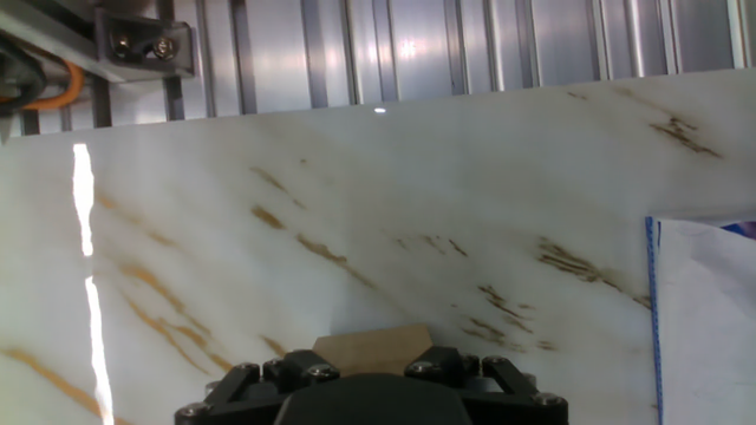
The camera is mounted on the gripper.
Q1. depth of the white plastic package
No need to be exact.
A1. 250 mm

